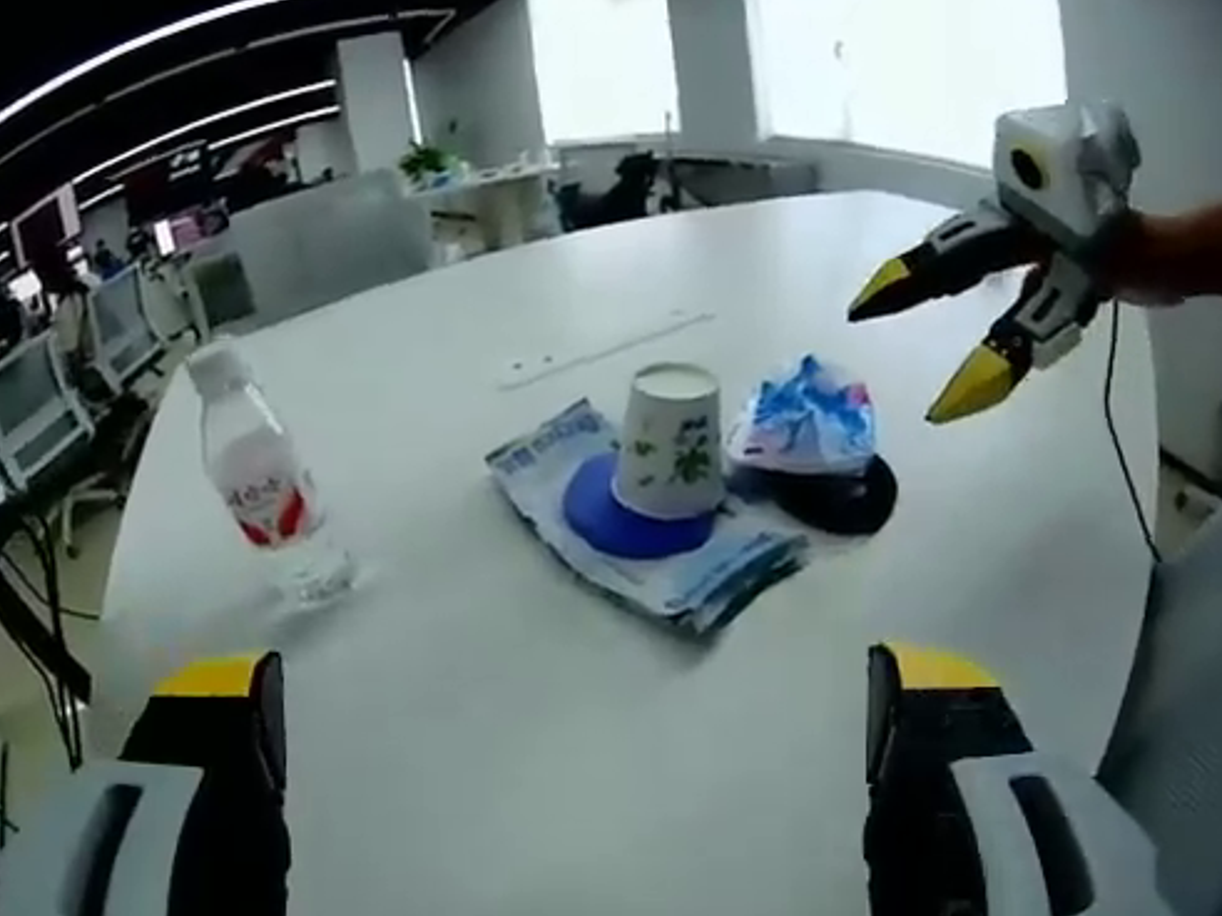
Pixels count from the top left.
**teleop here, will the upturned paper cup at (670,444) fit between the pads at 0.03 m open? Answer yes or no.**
no

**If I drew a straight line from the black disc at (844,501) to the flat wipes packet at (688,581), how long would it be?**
0.131 m

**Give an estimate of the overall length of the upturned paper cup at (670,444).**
0.096 m

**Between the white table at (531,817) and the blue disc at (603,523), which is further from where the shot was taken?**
the blue disc

